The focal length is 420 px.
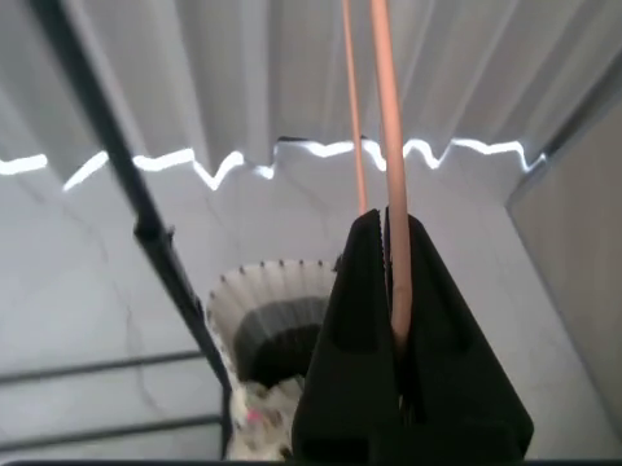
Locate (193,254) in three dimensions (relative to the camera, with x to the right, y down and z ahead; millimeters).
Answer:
(-332, 61, 1232)

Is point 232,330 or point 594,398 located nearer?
point 232,330

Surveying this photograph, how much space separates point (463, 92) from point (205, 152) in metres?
0.807

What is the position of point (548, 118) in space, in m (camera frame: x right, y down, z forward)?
(0.824, -0.398, 1.373)

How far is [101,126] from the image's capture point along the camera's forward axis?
0.316m

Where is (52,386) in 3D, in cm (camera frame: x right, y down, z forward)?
(-60.3, 36.1, 102.7)

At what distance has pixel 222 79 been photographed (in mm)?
1082

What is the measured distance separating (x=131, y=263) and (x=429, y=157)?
3.383 ft

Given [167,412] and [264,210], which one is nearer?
[167,412]

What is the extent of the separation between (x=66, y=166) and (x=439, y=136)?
1.183m

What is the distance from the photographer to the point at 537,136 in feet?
4.718

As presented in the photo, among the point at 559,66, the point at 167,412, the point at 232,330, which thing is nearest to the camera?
the point at 232,330

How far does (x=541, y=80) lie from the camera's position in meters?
1.264

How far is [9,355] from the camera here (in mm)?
1061

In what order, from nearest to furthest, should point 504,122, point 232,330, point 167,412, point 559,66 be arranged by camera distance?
point 232,330
point 167,412
point 559,66
point 504,122

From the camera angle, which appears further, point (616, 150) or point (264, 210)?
point (264, 210)

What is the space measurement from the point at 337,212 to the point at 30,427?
0.945 meters

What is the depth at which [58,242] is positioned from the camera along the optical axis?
121.5cm

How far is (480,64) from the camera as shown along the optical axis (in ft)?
3.826

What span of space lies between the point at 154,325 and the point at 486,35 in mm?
1172

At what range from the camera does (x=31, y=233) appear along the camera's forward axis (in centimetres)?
122.0

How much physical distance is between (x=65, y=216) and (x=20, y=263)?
0.166 meters

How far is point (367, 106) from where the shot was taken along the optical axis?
129.4 centimetres
